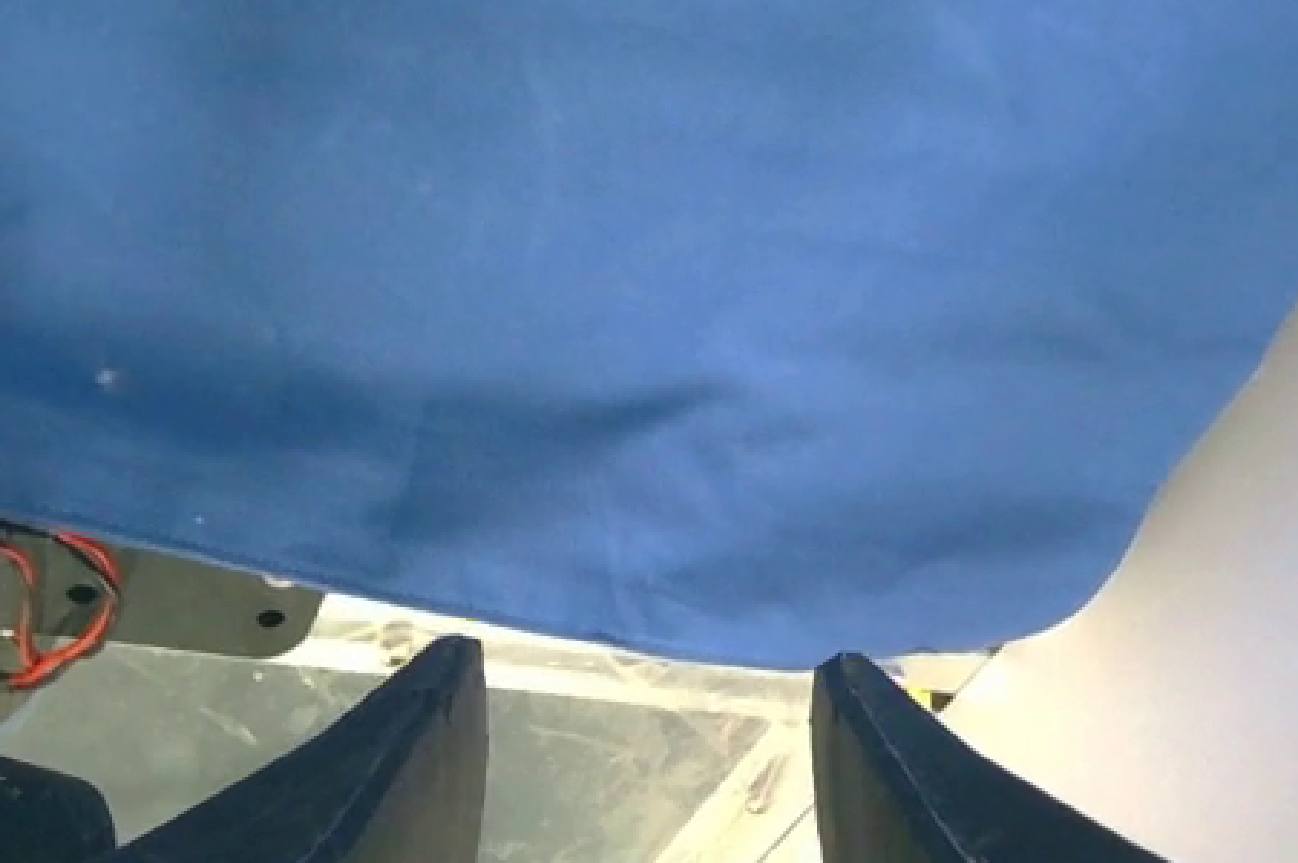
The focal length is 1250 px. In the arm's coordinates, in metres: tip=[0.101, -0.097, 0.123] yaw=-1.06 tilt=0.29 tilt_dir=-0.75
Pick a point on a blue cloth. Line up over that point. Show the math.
Blue cloth: pixel (571, 222)
Spot straight below the gripper: (483, 198)
Offset right in the image ≈ 0.017 m
Offset up in the image ≈ -0.007 m
Image right, in the arm's axes = (cos(yaw), sin(yaw)) = (cos(-1.06), sin(-1.06)) = (0.489, -0.872)
Image up, in the arm's axes = (-sin(yaw), cos(yaw)) = (0.872, 0.489)
Move = offset right × image right + offset up × image up = 0.017 × (0.489, -0.872) + (-0.007) × (0.872, 0.489) = (0.002, -0.018) m
New position = tip + move = (0.101, -0.097) + (0.002, -0.018) = (0.103, -0.115) m
Length of the move = √(0.002² + (-0.018)²) = 0.018 m
Already lined up (within 0.02 m)? 0.018 < 0.02, so yes
